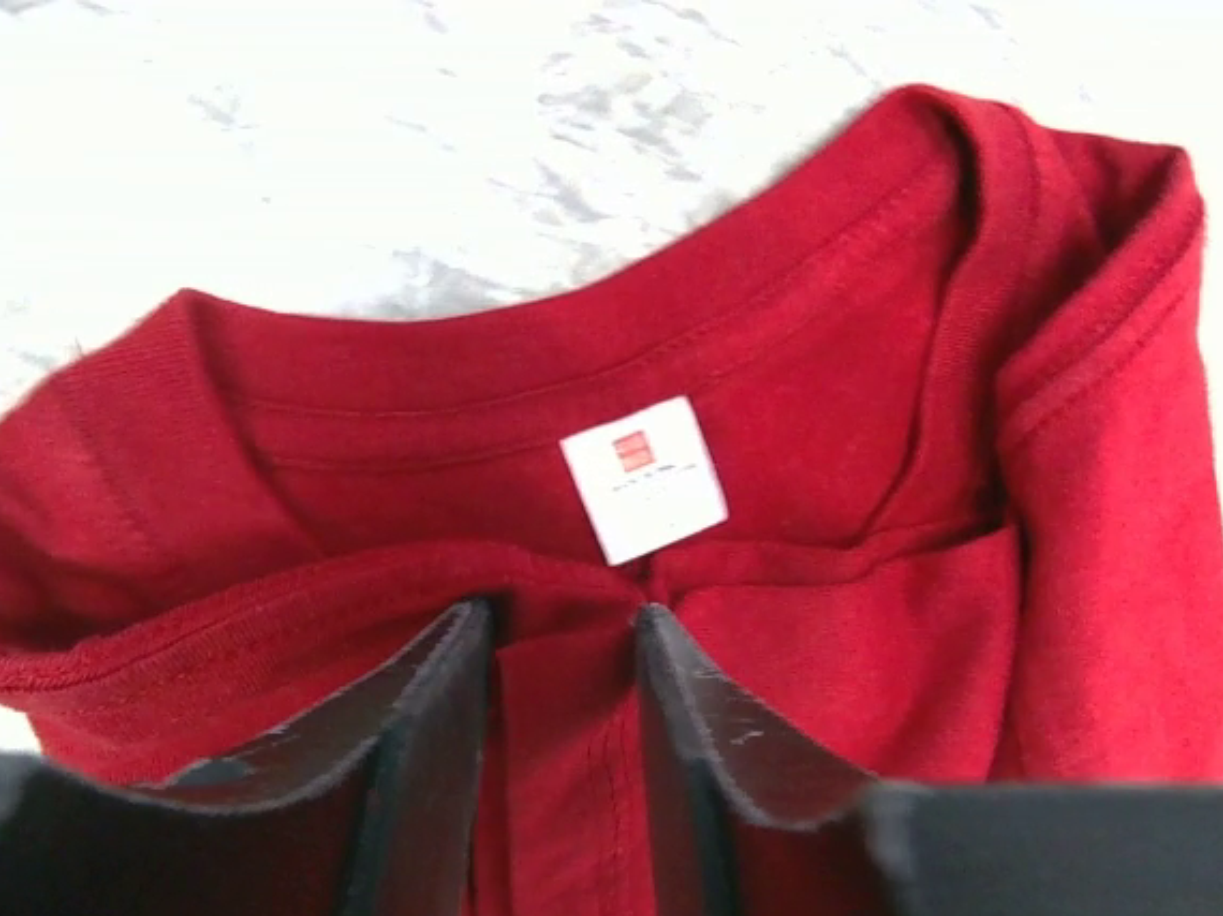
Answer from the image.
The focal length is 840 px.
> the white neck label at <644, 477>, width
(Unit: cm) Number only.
2.6
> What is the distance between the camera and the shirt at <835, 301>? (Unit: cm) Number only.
16.5
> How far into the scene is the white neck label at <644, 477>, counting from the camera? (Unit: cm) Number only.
16.2
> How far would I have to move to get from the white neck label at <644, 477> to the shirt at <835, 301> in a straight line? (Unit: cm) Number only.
5.2
